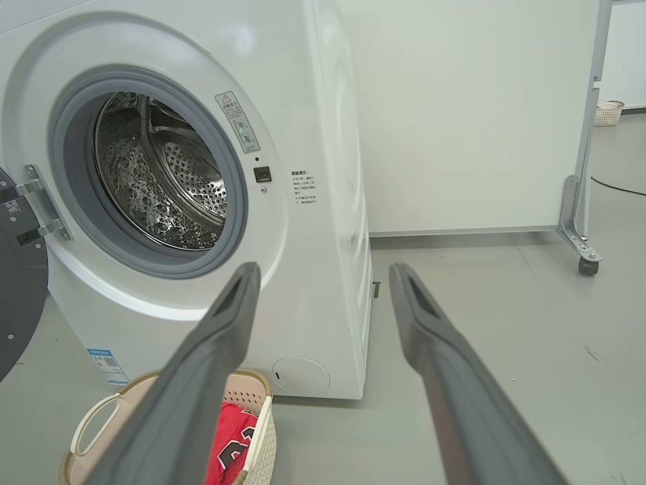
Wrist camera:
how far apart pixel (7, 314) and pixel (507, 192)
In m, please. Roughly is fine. 1.26 m.
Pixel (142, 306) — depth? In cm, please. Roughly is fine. 62 cm.
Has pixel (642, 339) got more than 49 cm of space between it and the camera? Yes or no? Yes.
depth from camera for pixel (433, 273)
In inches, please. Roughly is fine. 43 in.
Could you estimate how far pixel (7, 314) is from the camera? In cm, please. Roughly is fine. 48 cm.
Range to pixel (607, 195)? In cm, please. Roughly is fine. 145 cm.
